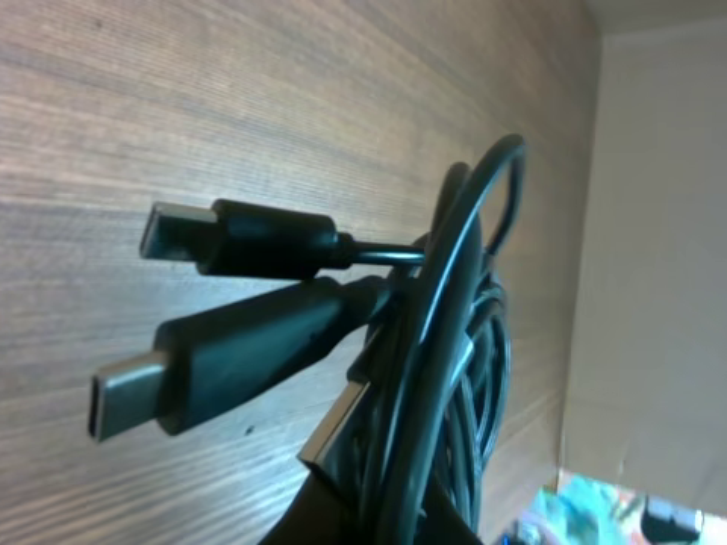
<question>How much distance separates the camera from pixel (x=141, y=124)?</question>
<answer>The range from the camera to pixel (x=141, y=124) is 230 mm.</answer>
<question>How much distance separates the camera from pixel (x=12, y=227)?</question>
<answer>The range from the camera to pixel (x=12, y=227) is 195 mm.</answer>
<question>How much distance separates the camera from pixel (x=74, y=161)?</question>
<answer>The range from the camera to pixel (x=74, y=161) is 209 mm.</answer>
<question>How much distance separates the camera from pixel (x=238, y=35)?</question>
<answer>The range from the camera to pixel (x=238, y=35) is 266 mm.</answer>
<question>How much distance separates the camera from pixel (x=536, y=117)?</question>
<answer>The range from the camera to pixel (x=536, y=117) is 617 mm.</answer>
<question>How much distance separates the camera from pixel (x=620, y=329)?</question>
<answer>The range from the camera to pixel (x=620, y=329) is 827 mm.</answer>
